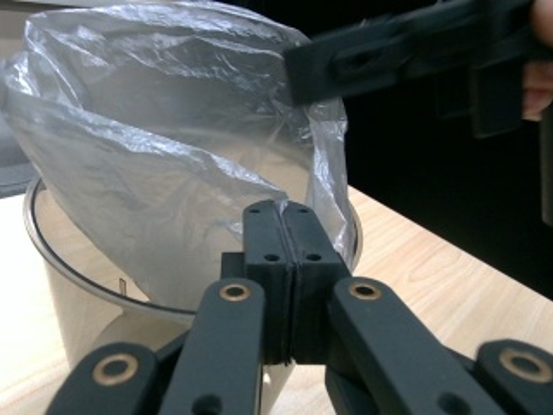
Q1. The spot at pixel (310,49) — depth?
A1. 148 millimetres

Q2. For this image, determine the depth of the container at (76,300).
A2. 126 millimetres

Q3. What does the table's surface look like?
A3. It has a light wood grain pattern.

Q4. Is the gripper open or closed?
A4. The gripper at the bottom of the view is closed, with its fingertips pressed together.

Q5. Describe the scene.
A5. A black gripper is in front of a round bin with a translucent plastic bag in it, on a light wooden surface. Its fingertips are at the edge of the bag. Another black gripper-like device reaches in from the upper right, with part of a hand visible beside it.

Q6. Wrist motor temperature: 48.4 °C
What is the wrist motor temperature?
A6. 48.4 °C

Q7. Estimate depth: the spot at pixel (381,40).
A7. 146 millimetres

